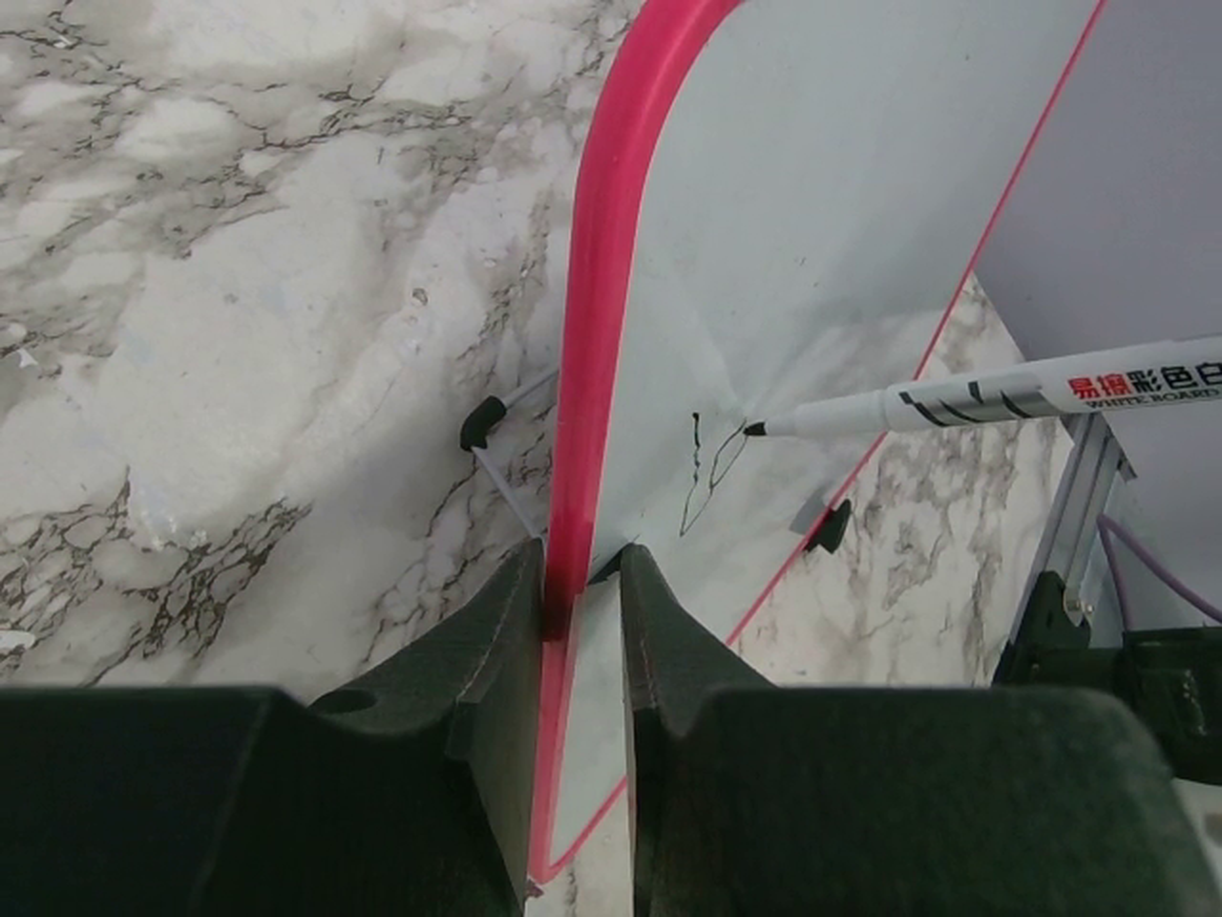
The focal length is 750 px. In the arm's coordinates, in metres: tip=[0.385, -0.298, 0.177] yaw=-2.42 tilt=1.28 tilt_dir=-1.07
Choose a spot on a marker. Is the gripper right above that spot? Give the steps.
Marker: pixel (1173, 371)
Where the gripper would land: (347, 638)
Gap right in the picture ≈ 0.053 m
Gap up in the picture ≈ 0.020 m
Picture right, in the arm's axes = (cos(yaw), sin(yaw)) = (cos(-2.42), sin(-2.42)) = (-0.751, -0.661)
Picture up, in the arm's axes = (-sin(yaw), cos(yaw)) = (0.661, -0.751)
Move = gap right · picture right + gap up · picture up = 0.053 · (-0.751, -0.661) + 0.020 · (0.661, -0.751) = (-0.027, -0.050) m
New position = tip + move = (0.385, -0.298) + (-0.027, -0.050) = (0.358, -0.348) m
Length of the move = √((-0.027)² + (-0.050)²) = 0.057 m
Lined up (within 0.02 m)? 0.057 ≥ 0.02, so no
